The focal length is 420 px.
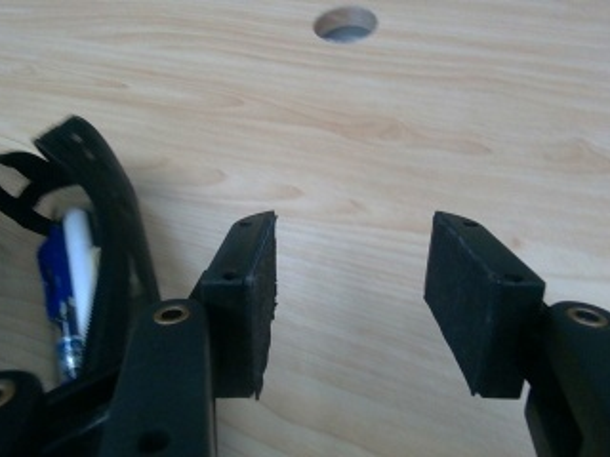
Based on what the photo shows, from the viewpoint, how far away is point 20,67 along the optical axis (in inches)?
13.64

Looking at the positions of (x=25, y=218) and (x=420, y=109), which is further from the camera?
(x=420, y=109)

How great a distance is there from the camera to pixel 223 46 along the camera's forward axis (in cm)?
32.6

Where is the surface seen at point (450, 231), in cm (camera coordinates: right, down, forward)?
(3.4, 0.1, 9.5)

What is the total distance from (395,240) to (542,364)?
0.472 ft

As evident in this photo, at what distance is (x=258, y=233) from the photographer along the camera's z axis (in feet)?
0.313

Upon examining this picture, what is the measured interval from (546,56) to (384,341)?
0.227m

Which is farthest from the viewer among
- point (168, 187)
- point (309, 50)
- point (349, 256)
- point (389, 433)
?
point (309, 50)

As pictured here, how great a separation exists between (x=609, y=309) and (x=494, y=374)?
0.469ft

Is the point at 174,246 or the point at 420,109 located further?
the point at 420,109

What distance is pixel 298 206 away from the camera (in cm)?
23.2

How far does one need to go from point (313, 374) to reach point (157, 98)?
227 mm

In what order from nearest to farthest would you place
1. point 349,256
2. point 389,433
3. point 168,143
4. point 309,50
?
point 389,433
point 349,256
point 168,143
point 309,50

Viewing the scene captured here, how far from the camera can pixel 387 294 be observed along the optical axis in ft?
0.650

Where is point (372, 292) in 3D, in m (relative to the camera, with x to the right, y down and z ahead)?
(0.033, 0.031, 0.200)

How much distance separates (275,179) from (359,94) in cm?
8.7

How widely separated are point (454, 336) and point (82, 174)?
14.8 centimetres

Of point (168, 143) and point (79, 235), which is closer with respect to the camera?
point (79, 235)

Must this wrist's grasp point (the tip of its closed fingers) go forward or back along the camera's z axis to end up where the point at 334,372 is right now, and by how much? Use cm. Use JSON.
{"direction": "forward", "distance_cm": 7.0}

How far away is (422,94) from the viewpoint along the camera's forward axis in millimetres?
268

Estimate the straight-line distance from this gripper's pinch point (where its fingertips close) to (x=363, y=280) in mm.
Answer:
95

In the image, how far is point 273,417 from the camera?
175 mm

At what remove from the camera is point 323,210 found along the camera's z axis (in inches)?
9.03

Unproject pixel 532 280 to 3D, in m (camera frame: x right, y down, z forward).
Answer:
(0.041, 0.010, 0.074)

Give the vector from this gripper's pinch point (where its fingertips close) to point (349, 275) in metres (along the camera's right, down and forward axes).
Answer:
(0.012, 0.017, 0.094)

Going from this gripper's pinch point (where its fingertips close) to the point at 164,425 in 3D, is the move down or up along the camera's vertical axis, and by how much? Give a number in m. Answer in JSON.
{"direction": "down", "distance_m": 0.017}

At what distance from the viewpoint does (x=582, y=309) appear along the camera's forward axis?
2.76 inches
